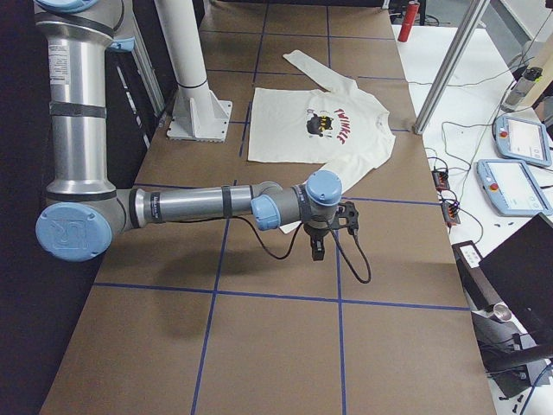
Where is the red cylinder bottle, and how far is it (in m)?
(410, 13), 1.950 m
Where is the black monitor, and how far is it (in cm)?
(521, 268), 86.3 cm
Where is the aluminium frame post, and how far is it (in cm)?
(470, 21), 103.5 cm
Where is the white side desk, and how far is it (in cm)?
(457, 127), 162.2 cm
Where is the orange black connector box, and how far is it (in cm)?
(440, 177), 138.1 cm
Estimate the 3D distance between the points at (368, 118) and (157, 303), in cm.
118.8
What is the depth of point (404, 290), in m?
1.028
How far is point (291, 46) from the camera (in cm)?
186.5
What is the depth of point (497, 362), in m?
0.962
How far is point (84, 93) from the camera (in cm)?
55.2
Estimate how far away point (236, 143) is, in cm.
140.4
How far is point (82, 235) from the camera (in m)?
0.566
